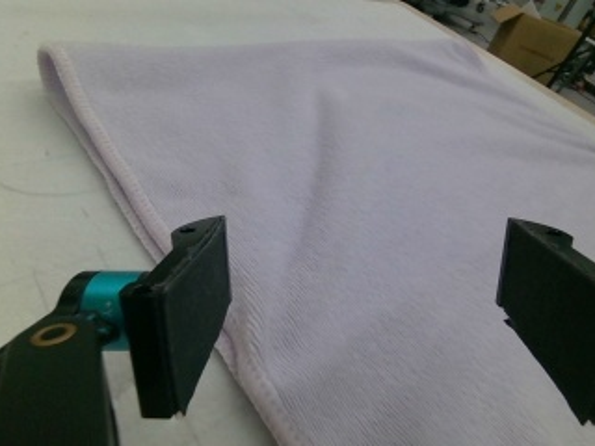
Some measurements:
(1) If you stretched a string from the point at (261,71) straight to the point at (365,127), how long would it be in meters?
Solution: Roughly 0.083 metres.
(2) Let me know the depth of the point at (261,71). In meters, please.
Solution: Around 0.279 metres.
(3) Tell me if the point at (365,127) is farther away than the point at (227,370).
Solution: Yes.
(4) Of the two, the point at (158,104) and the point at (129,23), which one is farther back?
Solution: It would be the point at (129,23).
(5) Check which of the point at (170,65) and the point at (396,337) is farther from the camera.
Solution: The point at (170,65) is deeper.
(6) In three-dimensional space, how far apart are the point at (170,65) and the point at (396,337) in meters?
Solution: Somewhere around 0.208 metres.
